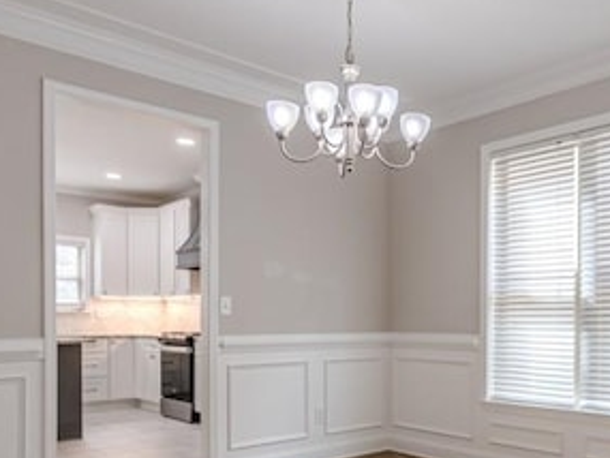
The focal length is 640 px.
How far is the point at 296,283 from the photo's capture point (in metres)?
5.08

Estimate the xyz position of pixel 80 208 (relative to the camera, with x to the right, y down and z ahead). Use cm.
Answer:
(-288, -22, 939)

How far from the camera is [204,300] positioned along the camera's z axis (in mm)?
4667

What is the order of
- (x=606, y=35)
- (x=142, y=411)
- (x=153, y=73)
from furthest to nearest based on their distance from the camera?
(x=142, y=411)
(x=153, y=73)
(x=606, y=35)

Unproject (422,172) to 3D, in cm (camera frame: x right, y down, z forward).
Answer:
(101, -47, 540)

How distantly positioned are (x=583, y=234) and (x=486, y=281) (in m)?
0.87

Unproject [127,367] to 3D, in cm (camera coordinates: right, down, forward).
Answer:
(-221, 182, 878)

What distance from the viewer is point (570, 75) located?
4.22 meters

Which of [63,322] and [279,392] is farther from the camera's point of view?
[63,322]

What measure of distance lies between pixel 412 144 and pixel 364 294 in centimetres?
250

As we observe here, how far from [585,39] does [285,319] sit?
288cm

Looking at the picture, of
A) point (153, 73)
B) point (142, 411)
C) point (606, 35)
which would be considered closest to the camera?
point (606, 35)

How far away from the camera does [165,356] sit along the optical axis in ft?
26.1

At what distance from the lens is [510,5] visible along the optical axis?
352cm

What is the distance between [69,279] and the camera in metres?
9.27

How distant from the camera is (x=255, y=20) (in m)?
3.98

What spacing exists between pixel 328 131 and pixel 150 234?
21.8 ft

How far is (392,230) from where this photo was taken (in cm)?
564

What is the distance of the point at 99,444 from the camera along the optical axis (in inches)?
245

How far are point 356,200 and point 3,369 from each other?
281 centimetres

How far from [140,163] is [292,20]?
4037 mm

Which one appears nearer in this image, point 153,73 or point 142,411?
point 153,73

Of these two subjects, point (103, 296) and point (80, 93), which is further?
point (103, 296)
